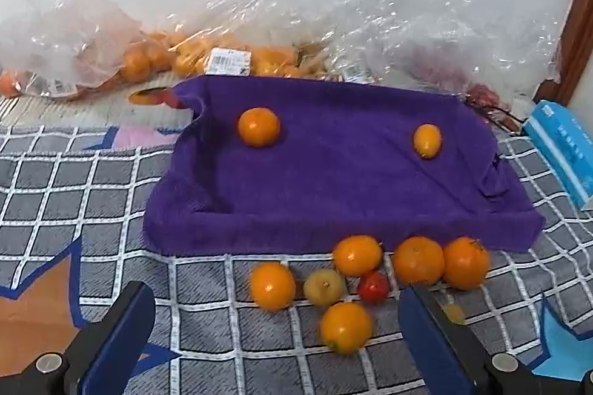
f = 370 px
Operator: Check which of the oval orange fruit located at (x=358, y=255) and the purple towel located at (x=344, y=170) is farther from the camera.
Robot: The purple towel.
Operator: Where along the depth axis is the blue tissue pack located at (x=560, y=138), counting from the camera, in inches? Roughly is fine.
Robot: 15 inches.
